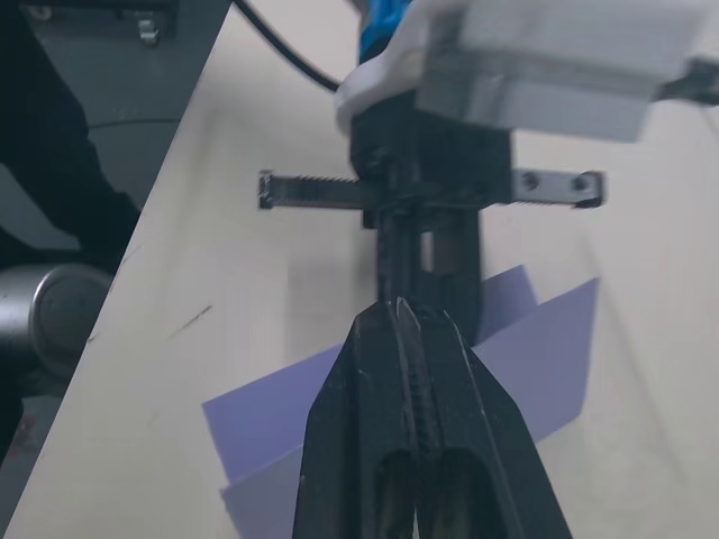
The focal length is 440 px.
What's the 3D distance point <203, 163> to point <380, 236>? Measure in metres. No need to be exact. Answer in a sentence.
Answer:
From point <203, 163> to point <380, 236> it is 0.14 metres.
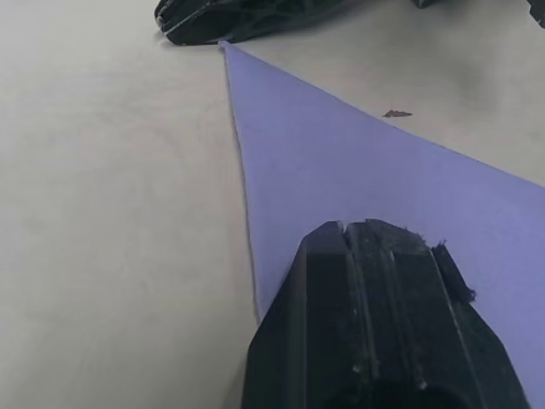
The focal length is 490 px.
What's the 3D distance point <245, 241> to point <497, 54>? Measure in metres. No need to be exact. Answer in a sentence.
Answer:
From point <245, 241> to point <497, 54> it is 0.09 metres.
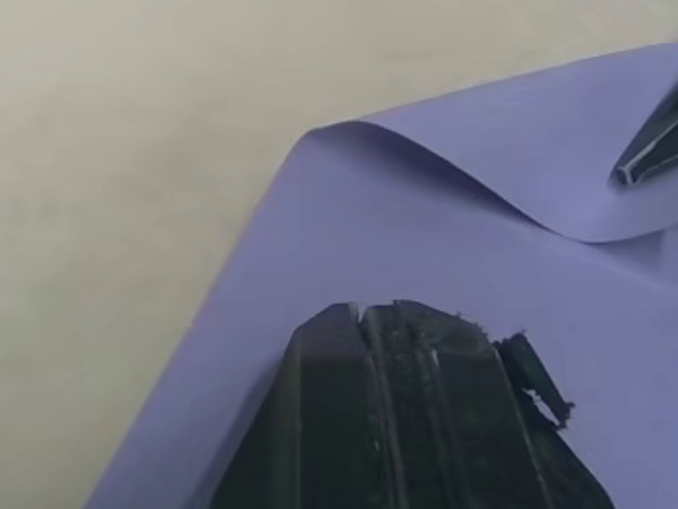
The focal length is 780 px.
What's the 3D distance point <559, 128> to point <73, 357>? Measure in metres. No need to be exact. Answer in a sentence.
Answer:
From point <559, 128> to point <73, 357> it is 0.08 metres.
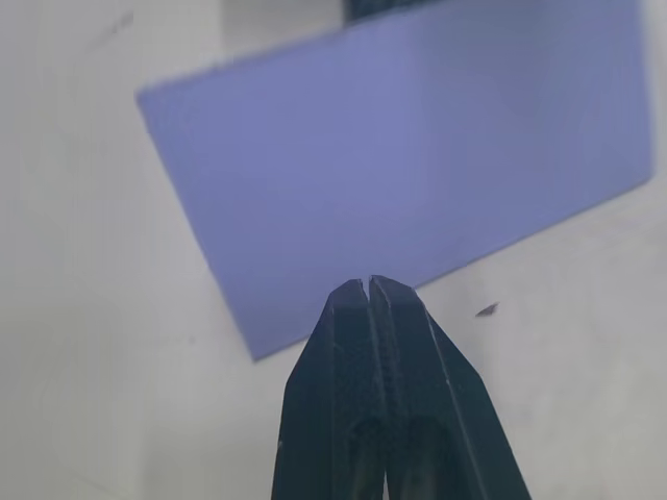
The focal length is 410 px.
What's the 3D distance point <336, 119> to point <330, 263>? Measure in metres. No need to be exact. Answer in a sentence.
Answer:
From point <336, 119> to point <330, 263> it is 0.04 metres.
